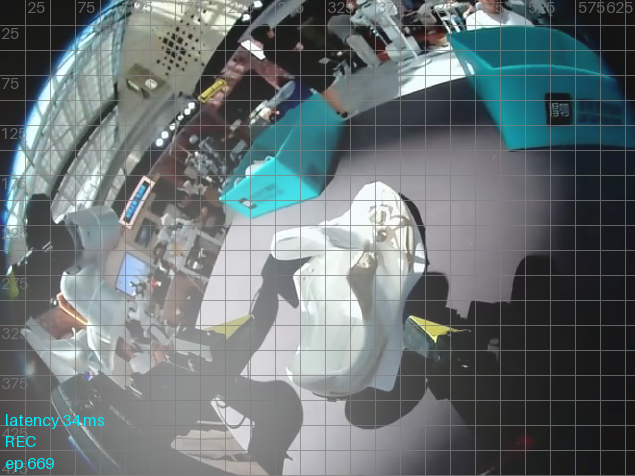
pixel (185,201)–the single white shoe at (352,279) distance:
315 cm
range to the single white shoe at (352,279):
17 cm
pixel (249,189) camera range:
53 cm
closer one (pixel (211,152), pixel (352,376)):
pixel (352,376)
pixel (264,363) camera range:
36 cm
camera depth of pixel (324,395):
16 cm
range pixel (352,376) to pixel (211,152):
488 cm
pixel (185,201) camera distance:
242 cm
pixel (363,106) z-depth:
244 cm
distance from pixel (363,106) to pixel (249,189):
269 cm
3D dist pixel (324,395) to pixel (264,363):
26 cm
